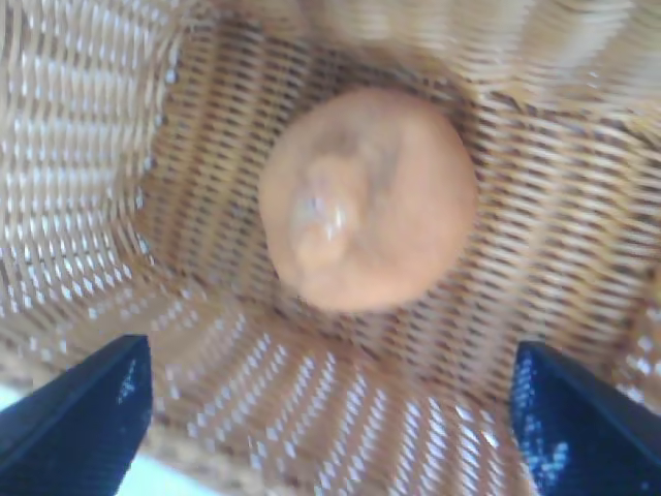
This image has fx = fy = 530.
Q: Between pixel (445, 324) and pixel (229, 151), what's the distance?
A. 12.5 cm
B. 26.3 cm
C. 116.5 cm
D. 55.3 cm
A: A.
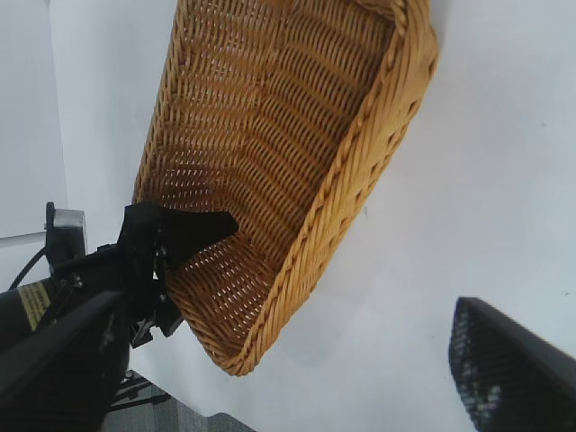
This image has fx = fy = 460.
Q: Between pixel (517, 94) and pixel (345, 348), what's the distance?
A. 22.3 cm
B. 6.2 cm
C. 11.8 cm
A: A.
